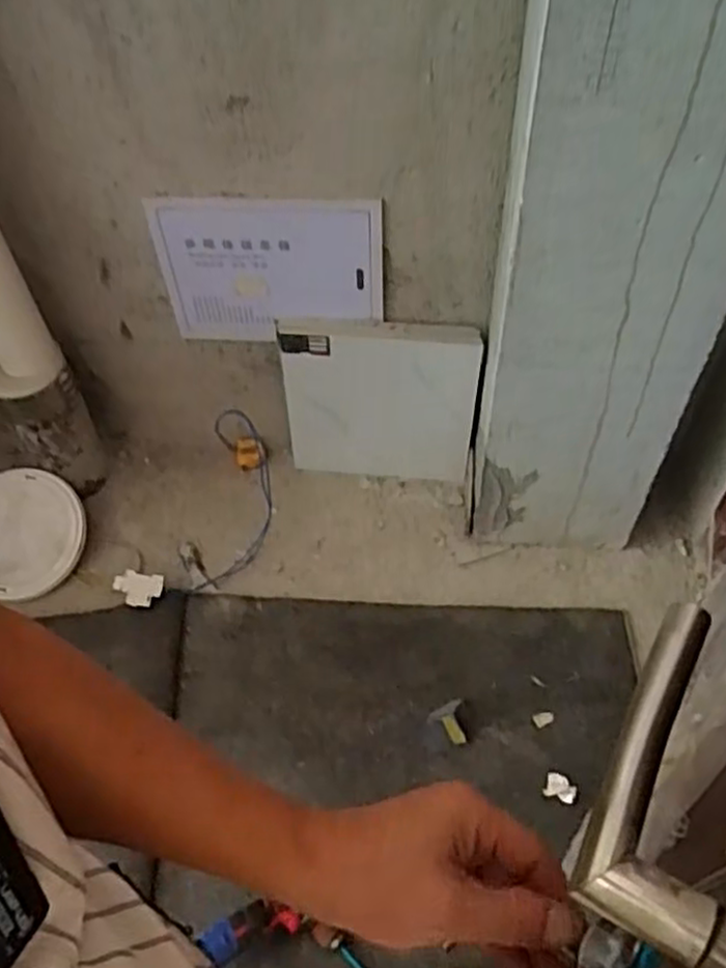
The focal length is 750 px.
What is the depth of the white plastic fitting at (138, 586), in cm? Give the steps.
Edge pixels: (112, 588), (164, 588)
True size ≈ 10.2 cm
Apparent size = 164 - 112 = 52 px
Depth = focal length × true size / apparent size = 750 × 10.2 / 52 = 147.1 cm
